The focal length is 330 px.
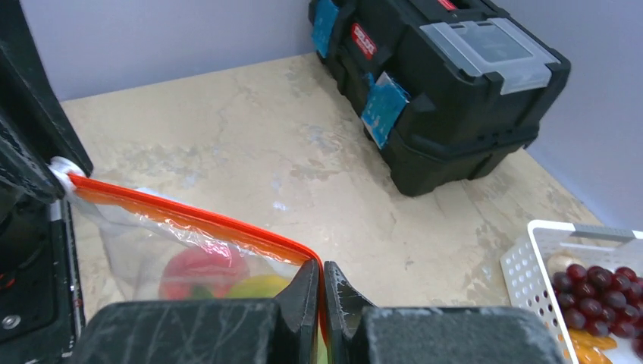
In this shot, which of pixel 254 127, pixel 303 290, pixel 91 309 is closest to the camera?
pixel 303 290

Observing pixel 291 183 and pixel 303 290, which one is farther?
pixel 291 183

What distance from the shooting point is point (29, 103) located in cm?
12.3

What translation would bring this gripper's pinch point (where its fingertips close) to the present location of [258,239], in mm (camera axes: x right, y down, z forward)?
(-29, -12, 1)

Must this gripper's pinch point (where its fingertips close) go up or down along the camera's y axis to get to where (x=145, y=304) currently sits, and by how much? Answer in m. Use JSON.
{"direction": "up", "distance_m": 0.024}

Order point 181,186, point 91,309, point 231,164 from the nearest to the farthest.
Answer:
point 91,309
point 181,186
point 231,164

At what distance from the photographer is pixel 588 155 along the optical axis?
530 mm

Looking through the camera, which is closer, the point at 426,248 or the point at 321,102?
the point at 426,248

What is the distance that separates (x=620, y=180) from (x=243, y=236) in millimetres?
605

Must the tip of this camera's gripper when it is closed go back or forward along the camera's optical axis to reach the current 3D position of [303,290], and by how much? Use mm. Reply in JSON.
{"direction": "back", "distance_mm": 46}

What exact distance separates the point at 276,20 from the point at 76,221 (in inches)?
18.60

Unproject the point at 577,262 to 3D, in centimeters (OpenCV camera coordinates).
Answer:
(31.8, 9.8, 41.4)

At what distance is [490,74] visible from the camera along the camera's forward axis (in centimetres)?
34.6

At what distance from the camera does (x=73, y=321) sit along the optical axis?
1.140 ft

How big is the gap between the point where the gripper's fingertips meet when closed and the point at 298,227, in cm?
30.5

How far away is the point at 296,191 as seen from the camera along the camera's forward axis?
0.48 meters

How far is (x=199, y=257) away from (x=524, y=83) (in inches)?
14.82

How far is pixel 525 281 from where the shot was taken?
1.289 feet

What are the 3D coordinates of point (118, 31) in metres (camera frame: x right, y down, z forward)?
(-0.330, -0.245, 0.515)

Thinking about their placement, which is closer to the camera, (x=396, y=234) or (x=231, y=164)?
(x=396, y=234)

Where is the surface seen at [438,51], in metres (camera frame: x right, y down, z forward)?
(0.125, -0.151, 0.367)

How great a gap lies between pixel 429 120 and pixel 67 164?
0.34 metres

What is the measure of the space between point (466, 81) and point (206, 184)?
36.0cm

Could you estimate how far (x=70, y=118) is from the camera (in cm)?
51.1

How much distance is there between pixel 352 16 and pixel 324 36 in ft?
0.26

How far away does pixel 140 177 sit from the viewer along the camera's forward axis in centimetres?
46.3

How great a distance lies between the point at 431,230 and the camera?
18.60 inches
